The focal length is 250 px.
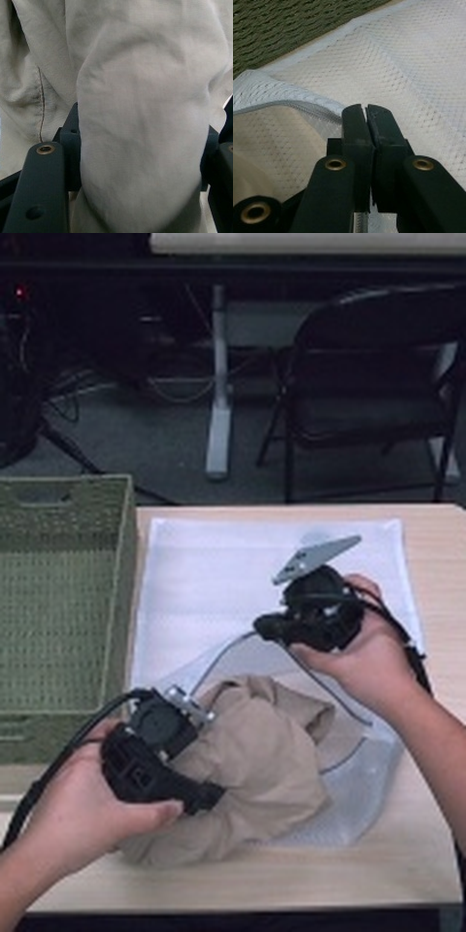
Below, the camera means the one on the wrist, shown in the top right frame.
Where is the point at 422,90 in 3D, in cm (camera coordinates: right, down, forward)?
(7.6, -2.7, 26.2)

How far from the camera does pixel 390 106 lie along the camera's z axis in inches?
9.99

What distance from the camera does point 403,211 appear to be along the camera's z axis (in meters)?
0.075

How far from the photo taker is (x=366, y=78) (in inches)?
10.64

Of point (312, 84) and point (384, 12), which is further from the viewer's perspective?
point (384, 12)

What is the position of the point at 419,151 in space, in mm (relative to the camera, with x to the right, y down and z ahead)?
(65, 32, 232)

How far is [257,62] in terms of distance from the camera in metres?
0.271

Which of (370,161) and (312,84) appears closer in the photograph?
(370,161)

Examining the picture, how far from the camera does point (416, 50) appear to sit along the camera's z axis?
28.6 centimetres

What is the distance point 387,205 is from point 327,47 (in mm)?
239

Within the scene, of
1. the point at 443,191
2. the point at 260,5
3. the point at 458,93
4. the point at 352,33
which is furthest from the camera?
the point at 352,33

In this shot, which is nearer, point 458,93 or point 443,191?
point 443,191

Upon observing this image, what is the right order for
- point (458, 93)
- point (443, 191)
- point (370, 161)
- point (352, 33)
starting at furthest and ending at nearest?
point (352, 33)
point (458, 93)
point (370, 161)
point (443, 191)

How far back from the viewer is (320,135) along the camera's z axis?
0.238 meters

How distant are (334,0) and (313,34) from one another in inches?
1.80

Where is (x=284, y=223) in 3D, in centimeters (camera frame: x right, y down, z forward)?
(-1.6, 2.6, 6.1)

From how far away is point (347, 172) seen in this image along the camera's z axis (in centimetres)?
6.9

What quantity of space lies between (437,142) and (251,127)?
0.587 feet

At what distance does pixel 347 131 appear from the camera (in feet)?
0.289

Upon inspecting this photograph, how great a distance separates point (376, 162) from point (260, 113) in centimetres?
19.5

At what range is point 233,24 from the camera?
0.220m

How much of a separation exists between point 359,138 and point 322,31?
0.796ft

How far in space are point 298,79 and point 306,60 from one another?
26mm
